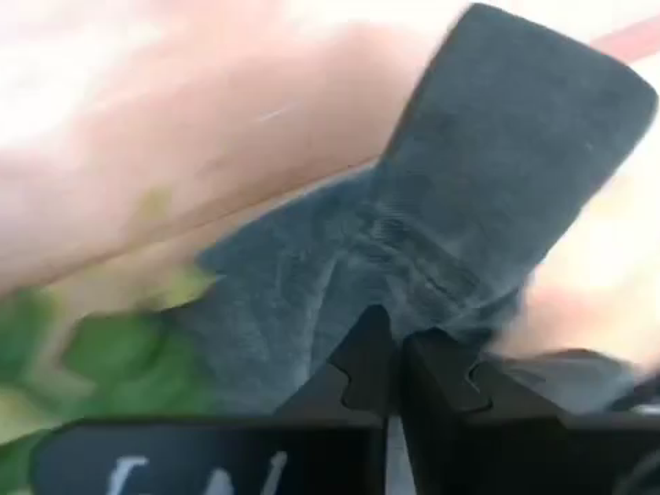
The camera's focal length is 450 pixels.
camera to the hat located at x=459, y=275 distance pls
a: 2 in b: 4 in c: 1 in
=> b
camera to point x=530, y=205 distance pls
a: 6 in b: 2 in c: 4 in d: 9 in
=> c
camera to point x=296, y=322 distance pls
a: 7 in b: 12 in c: 20 in
=> a
camera to point x=36, y=344 distance pls
a: 3 in b: 6 in c: 22 in d: 12 in
=> b
camera to point x=594, y=281 distance pls
a: 9 in b: 4 in
=> a
